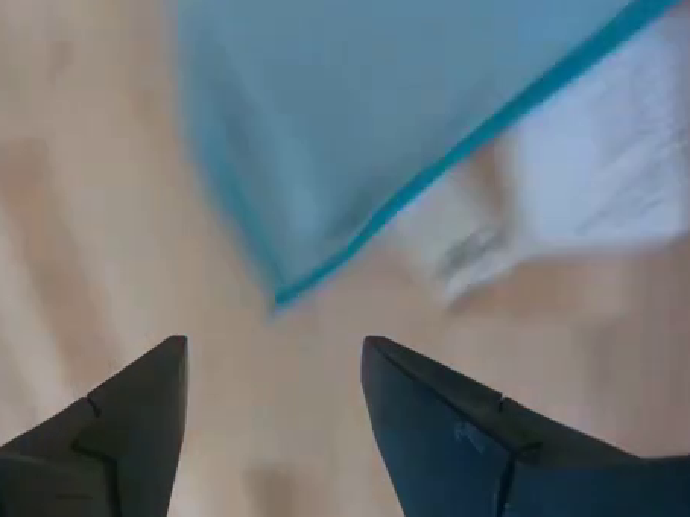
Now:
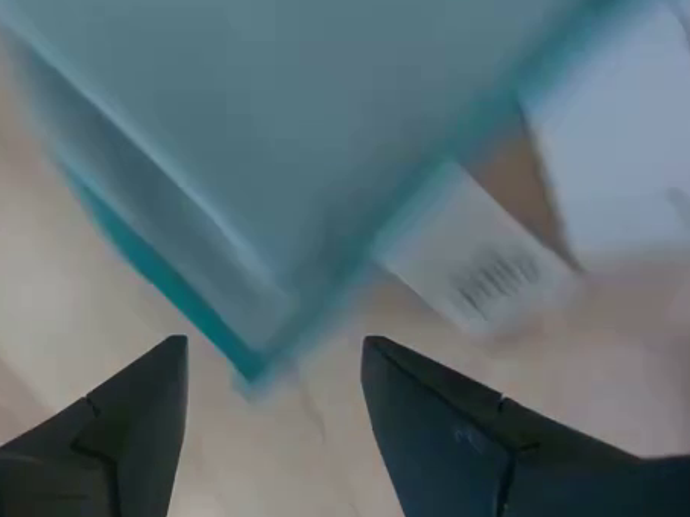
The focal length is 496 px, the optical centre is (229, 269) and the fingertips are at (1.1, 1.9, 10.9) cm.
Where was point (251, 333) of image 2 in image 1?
[289, 270]
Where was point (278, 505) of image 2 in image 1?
[280, 434]
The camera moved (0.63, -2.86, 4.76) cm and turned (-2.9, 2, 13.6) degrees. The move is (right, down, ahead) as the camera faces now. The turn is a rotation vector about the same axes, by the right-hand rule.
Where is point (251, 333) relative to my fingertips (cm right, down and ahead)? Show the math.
Match in image 1: (289, 270)
Lens distortion: small
Without the rotation = (289, 270) rotated by (2.9, -2, -13.6) degrees = (267, 233)
Parallax in y = 233 - 333 = -100 px
Pixels from centre = 233 - 269 = -36 px
Depth = (focal length * move down - pixels from centre * move ahead) / parallax = (496 * (-2.86) - (-36) * 4.76) / (-100) = (-1418.56 - (-171.36)) / (-100) = -1247.2 / (-100) = 12.5 cm
Right of the camera = (x - centre x) * depth / focal length = (251 - 229) * 12.5 / 496 = 0.6 cm
Down from the camera = (y - centre y) * depth / focal length = (333 - 269) * 12.5 / 496 = 1.6 cm
From the fingertips = (right, down, depth) - fingertips = (0.6, 1.6, 12.5) - (1.1, 1.9, 10.9) = (-0.5, -0.3, 1.6) cm
If I closed now, would that point be between the fingertips? no
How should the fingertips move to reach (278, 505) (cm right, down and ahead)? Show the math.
Match in image 1: (280, 434)
Lens distortion: small
Without the rotation = (280, 434) rotated by (2.9, -2, -13.6) degrees = (296, 392)
Parallax in y = 392 - 505 = -113 px
Pixels from centre = 392 - 269 = 123 px
Depth = (focal length * move down - pixels from centre * move ahead) / parallax = (496 * (-2.86) - 123 * 4.76) / (-113) = (-1418.56 - 585.48) / (-113) = -2004.04 / (-113) = 17.7 cm
Right of the camera = (x - centre x) * depth / focal length = (278 - 229) * 17.7 / 496 = 1.7 cm
Down from the camera = (y - centre y) * depth / focal length = (505 - 269) * 17.7 / 496 = 8.4 cm
From the fingertips = (right, down, depth) - fingertips = (1.7, 8.4, 17.7) - (1.1, 1.9, 10.9) = (0.6, 6.5, 6.8) cm
If I closed now, would that point be between the fingertips? no
